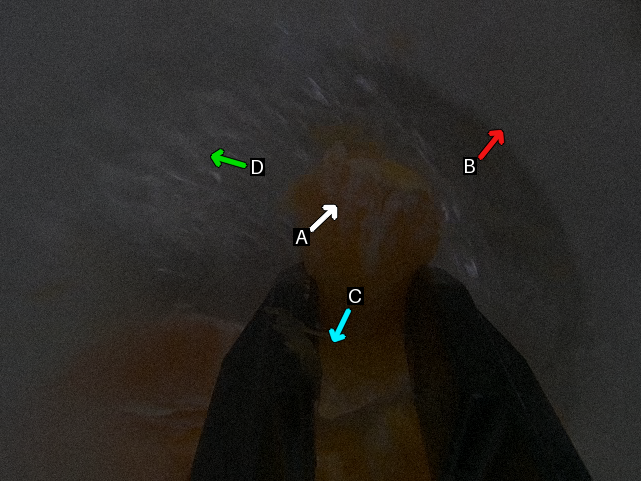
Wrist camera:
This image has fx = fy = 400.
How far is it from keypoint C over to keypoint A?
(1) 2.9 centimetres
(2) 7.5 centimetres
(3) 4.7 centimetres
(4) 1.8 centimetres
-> 1
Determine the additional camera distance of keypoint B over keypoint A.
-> 2.7 centimetres
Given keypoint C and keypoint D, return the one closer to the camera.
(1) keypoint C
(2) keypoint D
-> 1
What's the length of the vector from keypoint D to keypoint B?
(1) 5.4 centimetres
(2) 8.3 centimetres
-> 2
